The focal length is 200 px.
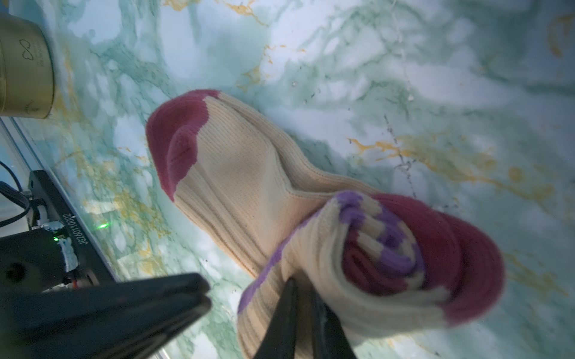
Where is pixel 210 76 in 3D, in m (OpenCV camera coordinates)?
(-0.060, -0.059, 0.129)

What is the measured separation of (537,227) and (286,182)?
10.2 centimetres

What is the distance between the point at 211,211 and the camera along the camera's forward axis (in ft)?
0.409

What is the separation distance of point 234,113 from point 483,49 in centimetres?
11.3

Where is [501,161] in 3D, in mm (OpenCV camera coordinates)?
(77, -5, 78)

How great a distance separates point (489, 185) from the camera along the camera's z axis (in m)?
0.080

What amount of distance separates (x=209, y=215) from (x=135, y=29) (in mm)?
148

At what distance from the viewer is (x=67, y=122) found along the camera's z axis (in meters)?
0.214

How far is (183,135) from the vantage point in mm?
123

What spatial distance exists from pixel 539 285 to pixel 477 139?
0.059 metres

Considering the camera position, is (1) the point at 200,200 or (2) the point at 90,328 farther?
(1) the point at 200,200

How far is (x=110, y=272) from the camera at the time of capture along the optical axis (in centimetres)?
21.9

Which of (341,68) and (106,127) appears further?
(106,127)

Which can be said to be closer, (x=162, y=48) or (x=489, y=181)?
(x=489, y=181)

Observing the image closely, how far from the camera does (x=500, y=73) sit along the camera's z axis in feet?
0.245

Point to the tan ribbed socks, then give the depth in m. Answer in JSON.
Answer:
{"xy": [249, 186], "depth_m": 0.114}

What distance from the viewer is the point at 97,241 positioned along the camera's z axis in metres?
0.224

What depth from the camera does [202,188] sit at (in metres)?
0.124
